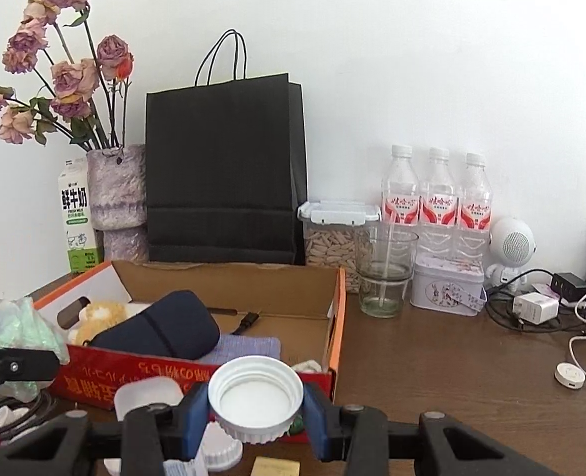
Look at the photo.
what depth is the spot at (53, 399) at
roughly 10.3in
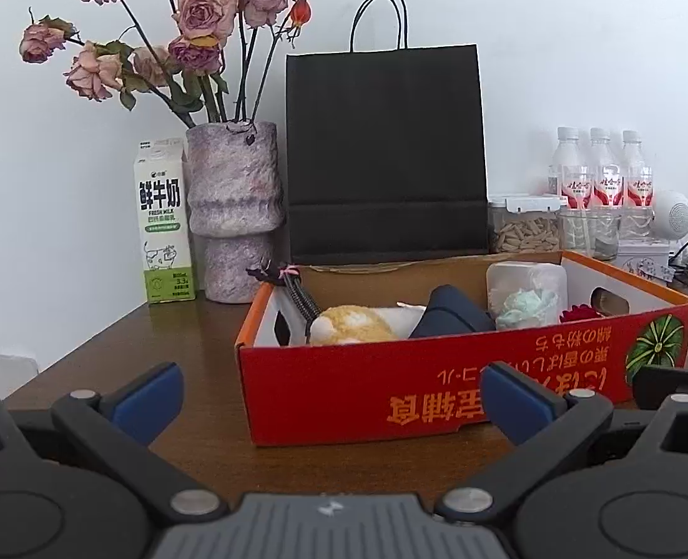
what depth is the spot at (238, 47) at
roughly 25.4in
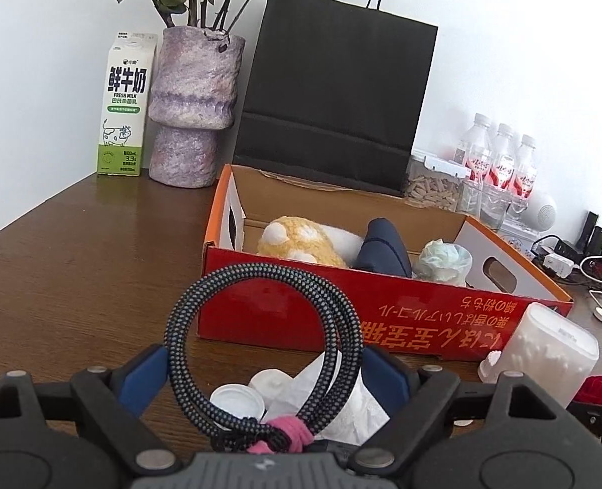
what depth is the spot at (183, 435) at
roughly 6.6in
